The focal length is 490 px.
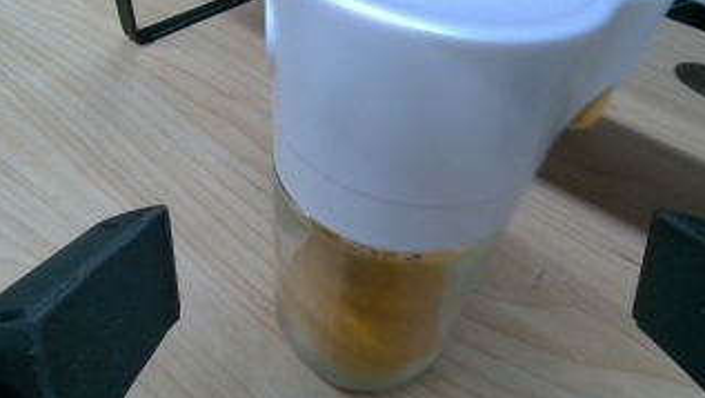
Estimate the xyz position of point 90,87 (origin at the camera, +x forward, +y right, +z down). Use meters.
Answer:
(0.297, -0.161, -0.068)

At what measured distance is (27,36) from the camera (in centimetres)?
32.7

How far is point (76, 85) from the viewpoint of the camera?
298 mm

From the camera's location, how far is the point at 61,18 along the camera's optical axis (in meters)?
0.347

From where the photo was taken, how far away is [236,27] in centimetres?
36.4

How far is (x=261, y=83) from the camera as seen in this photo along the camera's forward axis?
1.049 feet

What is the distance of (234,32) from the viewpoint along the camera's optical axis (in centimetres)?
35.9

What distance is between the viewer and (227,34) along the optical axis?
35.6cm

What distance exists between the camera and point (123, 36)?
0.340m

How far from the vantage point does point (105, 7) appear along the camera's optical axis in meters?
0.362
